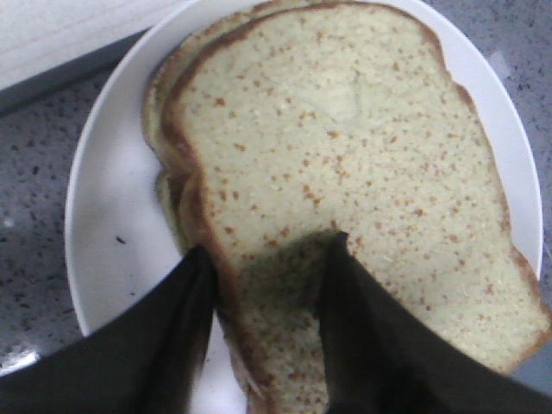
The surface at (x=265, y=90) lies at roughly 12.0 centimeters from the camera.
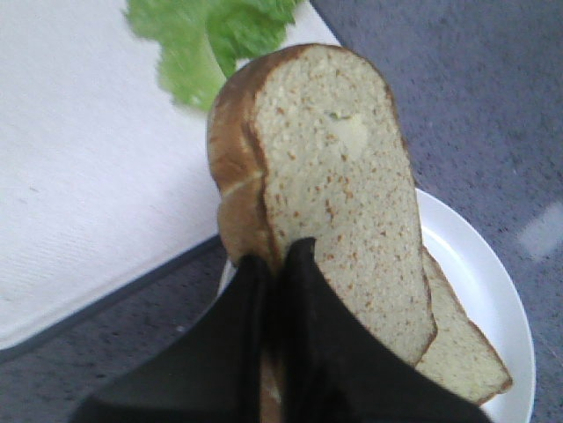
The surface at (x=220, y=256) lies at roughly 25.8 centimeters from the camera.
